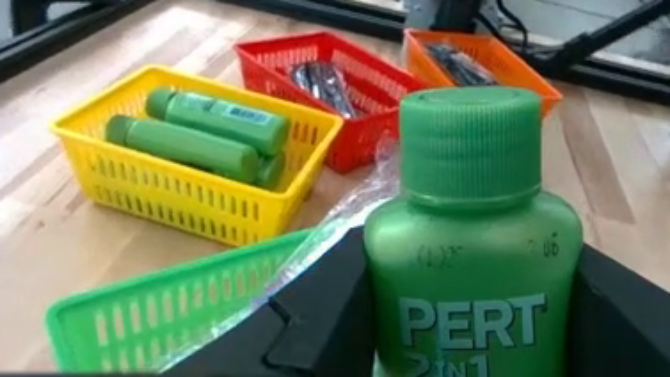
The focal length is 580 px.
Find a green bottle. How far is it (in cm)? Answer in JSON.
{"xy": [196, 111], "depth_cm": 38.6}
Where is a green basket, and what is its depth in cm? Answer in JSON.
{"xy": [125, 324], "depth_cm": 24.9}
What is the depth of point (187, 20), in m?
0.655
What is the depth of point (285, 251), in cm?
28.8
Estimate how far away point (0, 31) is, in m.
2.147
